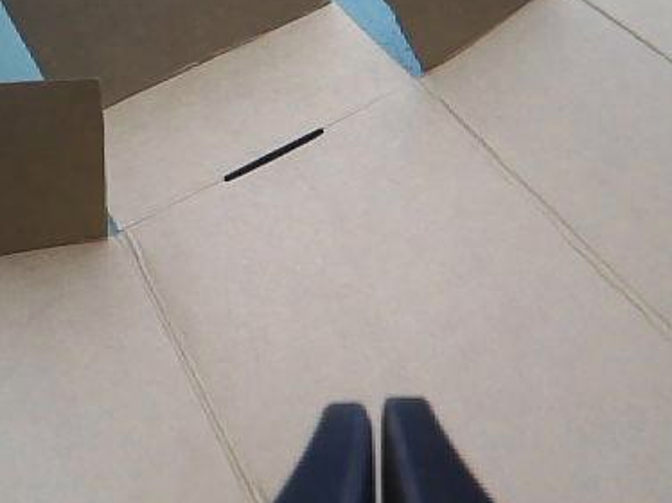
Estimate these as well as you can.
The sideways correction needed to align the end effector with the box at 516,279 is 6.9 centimeters right.
